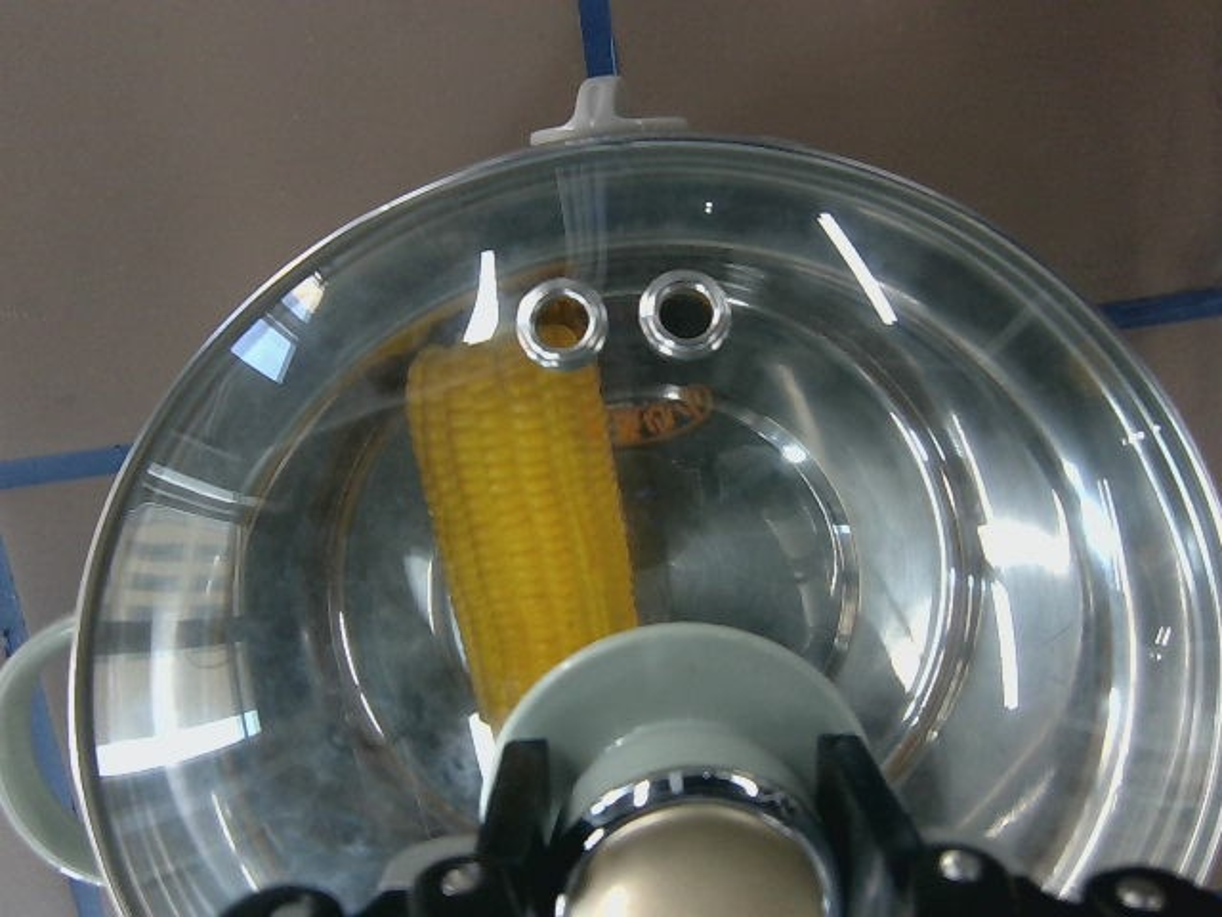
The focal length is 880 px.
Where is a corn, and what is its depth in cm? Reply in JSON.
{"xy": [510, 444], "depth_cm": 21.8}
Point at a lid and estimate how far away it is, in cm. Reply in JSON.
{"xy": [596, 390], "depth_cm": 23.0}
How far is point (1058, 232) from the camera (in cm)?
30.2
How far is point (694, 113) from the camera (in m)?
0.294
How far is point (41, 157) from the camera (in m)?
0.292
